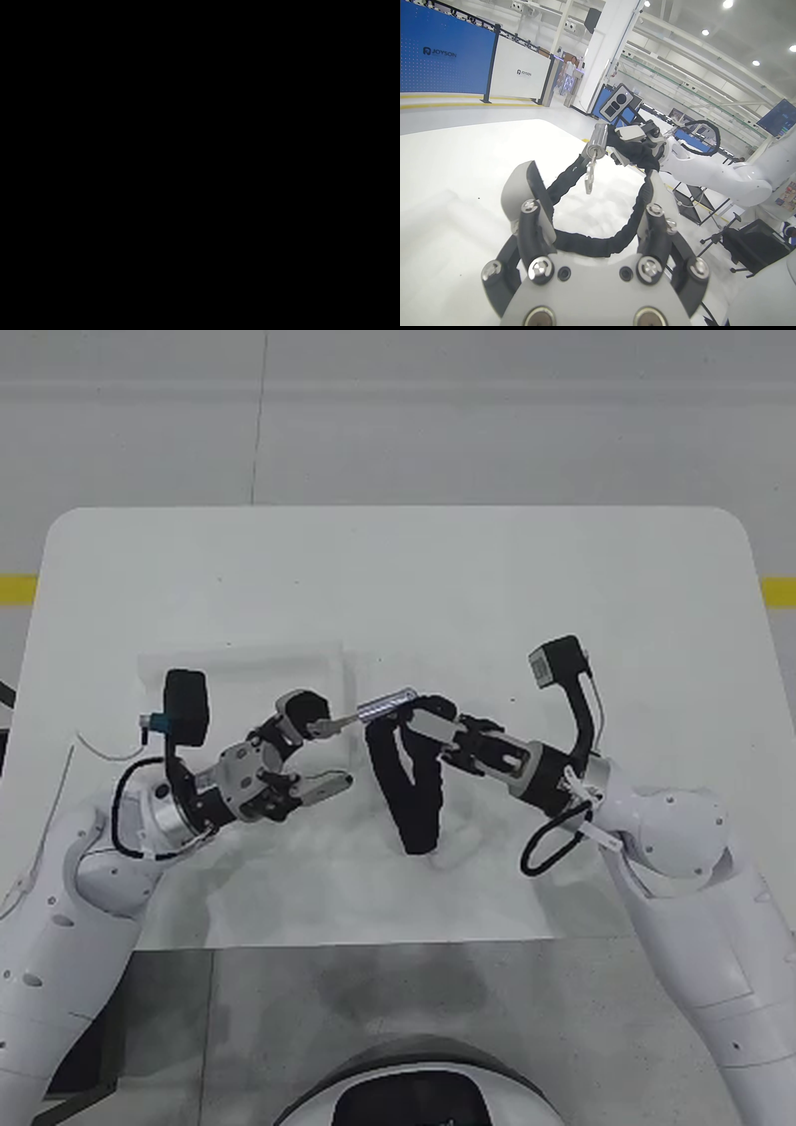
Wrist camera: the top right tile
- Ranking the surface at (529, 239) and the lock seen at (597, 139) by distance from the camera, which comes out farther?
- I think the lock seen at (597, 139).
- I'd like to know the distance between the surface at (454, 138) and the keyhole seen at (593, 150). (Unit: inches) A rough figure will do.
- ~16 in
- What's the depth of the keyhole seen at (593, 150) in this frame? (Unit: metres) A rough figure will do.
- The camera is 0.14 m from the keyhole seen at (593, 150).
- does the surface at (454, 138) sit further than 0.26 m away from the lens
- yep
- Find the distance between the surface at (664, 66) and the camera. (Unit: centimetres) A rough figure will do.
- Roughly 427 cm from the viewpoint.
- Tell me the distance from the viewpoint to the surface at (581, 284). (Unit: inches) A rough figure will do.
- It's about 2 in away.
